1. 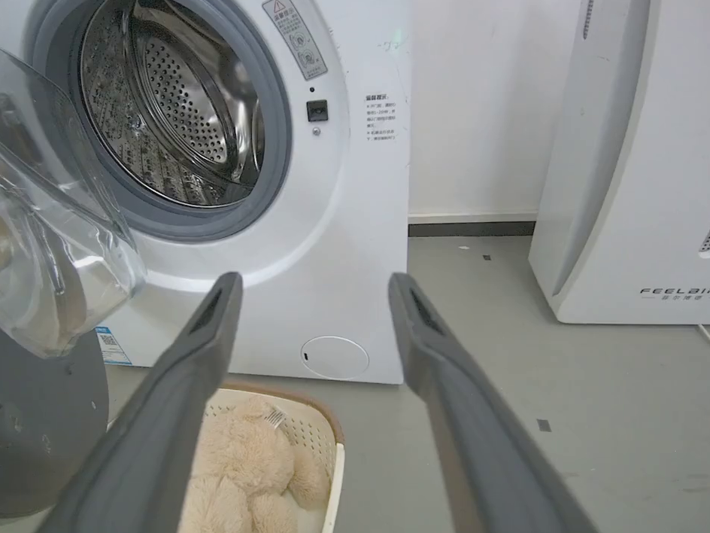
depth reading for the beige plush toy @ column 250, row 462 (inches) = 17.8
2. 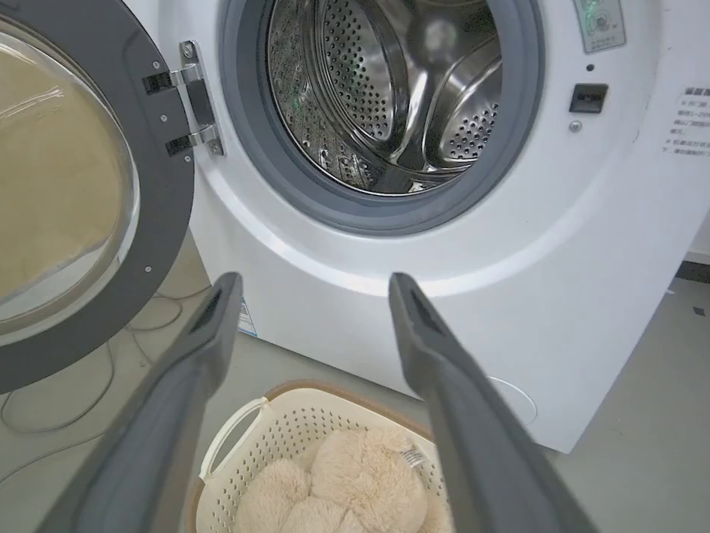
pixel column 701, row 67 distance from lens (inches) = 9.9
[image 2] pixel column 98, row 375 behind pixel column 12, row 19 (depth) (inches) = 17.0
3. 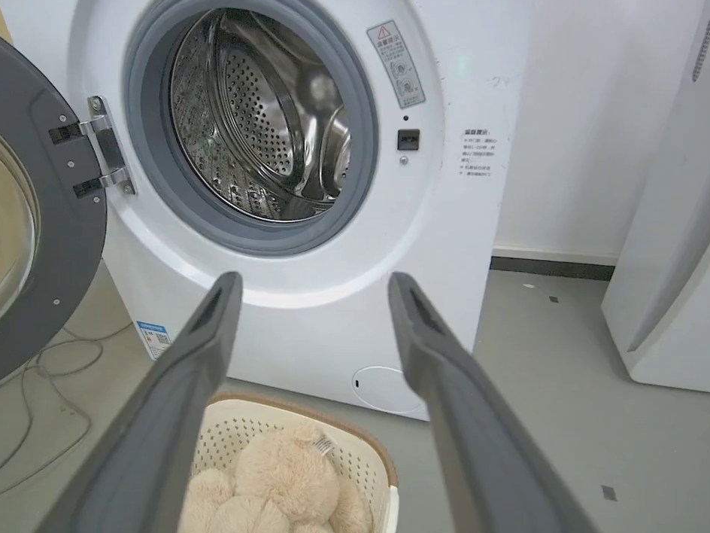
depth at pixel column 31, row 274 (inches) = 16.4
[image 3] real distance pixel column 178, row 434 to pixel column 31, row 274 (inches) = 20.3
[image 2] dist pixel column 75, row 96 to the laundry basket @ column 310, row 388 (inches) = 16.8
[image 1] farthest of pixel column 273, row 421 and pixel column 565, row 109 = pixel column 565, row 109
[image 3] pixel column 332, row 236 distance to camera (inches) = 19.2
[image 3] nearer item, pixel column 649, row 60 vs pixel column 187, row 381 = pixel column 187, row 381
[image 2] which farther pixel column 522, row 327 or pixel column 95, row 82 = pixel column 522, row 327
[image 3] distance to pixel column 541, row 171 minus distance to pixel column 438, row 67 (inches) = 20.2
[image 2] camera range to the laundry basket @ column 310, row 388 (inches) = 19.3
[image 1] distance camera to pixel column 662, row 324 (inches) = 29.8
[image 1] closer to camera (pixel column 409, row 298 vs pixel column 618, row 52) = pixel column 409, row 298
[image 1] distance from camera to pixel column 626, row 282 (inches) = 26.8
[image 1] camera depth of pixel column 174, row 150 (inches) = 31.2
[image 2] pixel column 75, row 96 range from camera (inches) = 13.0
